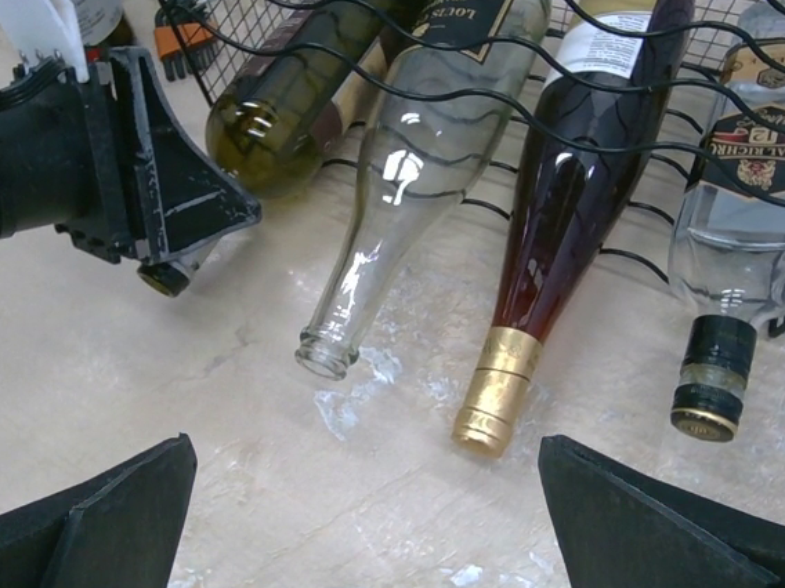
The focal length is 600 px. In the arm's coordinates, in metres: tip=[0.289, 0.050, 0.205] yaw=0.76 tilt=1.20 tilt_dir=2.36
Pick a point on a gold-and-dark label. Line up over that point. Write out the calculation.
Gold-and-dark label: pixel (773, 159)
Spot straight below the gripper: (398, 531)
Gap right in the picture ≈ 0.202 m
Gap up in the picture ≈ 0.166 m
Picture right, in the arm's axes = (cos(yaw), sin(yaw)) = (cos(0.76), sin(0.76)) = (0.725, 0.689)
Picture up, in the arm's axes = (-sin(yaw), cos(yaw)) = (-0.689, 0.725)
Move = gap right × picture right + gap up × picture up = 0.202 × (0.725, 0.689) + 0.166 × (-0.689, 0.725) = (0.032, 0.260) m
Target = tip + move = (0.289, 0.050) + (0.032, 0.260) = (0.321, 0.310) m
Length of the move = √(0.032² + 0.260²) = 0.262 m
Already lined up (within 0.02 m)? 0.262 ≥ 0.02, so no
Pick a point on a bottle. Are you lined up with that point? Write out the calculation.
Bottle: pixel (431, 141)
Spot straight below the gripper: (398, 531)
Gap right in the picture ≈ 0.029 m
Gap up in the picture ≈ 0.202 m
Picture right, in the arm's axes = (cos(yaw), sin(yaw)) = (cos(0.76), sin(0.76)) = (0.725, 0.689)
Picture up, in the arm's axes = (-sin(yaw), cos(yaw)) = (-0.689, 0.725)
Move = gap right × picture right + gap up × picture up = 0.029 × (0.725, 0.689) + 0.202 × (-0.689, 0.725) = (-0.118, 0.166) m
Target = tip + move = (0.289, 0.050) + (-0.118, 0.166) = (0.171, 0.216) m
Length of the move = √((-0.118)² + 0.166²) = 0.204 m
Lined up (within 0.02 m)? 0.204 ≥ 0.02, so no
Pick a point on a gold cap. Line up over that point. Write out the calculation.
Gold cap: pixel (484, 424)
Spot straight below the gripper: (398, 531)
Gap right in the picture ≈ 0.046 m
Gap up in the picture ≈ 0.045 m
Picture right, in the arm's axes = (cos(yaw), sin(yaw)) = (cos(0.76), sin(0.76)) = (0.725, 0.689)
Picture up, in the arm's axes = (-sin(yaw), cos(yaw)) = (-0.689, 0.725)
Move = gap right × picture right + gap up × picture up = 0.046 × (0.725, 0.689) + 0.045 × (-0.689, 0.725) = (0.002, 0.064) m
Target = tip + move = (0.289, 0.050) + (0.002, 0.064) = (0.291, 0.114) m
Length of the move = √(0.002² + 0.064²) = 0.064 m
Already lined up (within 0.02 m)? 0.064 ≥ 0.02, so no
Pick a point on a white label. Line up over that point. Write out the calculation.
White label: pixel (599, 51)
Spot straight below the gripper: (398, 531)
Gap right in the picture ≈ 0.128 m
Gap up in the picture ≈ 0.251 m
Picture right, in the arm's axes = (cos(yaw), sin(yaw)) = (cos(0.76), sin(0.76)) = (0.725, 0.689)
Picture up, in the arm's axes = (-sin(yaw), cos(yaw)) = (-0.689, 0.725)
Move = gap right × picture right + gap up × picture up = 0.128 × (0.725, 0.689) + 0.251 × (-0.689, 0.725) = (-0.080, 0.270) m
Target = tip + move = (0.289, 0.050) + (-0.080, 0.270) = (0.209, 0.320) m
Length of the move = √((-0.080)² + 0.270²) = 0.282 m
Already lined up (within 0.02 m)? 0.282 ≥ 0.02, so no
